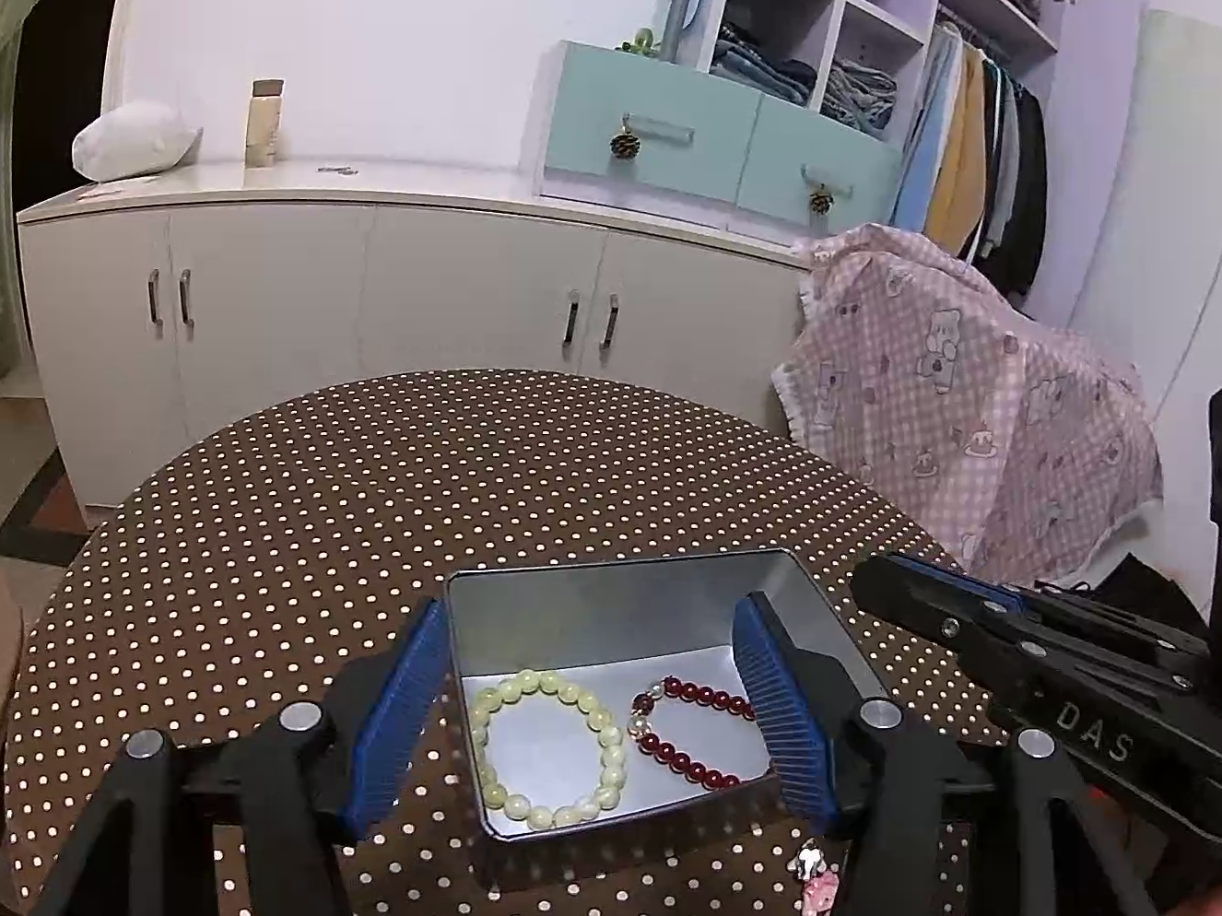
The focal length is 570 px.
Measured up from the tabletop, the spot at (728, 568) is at 5.8 cm.
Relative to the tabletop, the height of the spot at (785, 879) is 0.0 cm.
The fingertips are 10.2 cm off the tabletop.
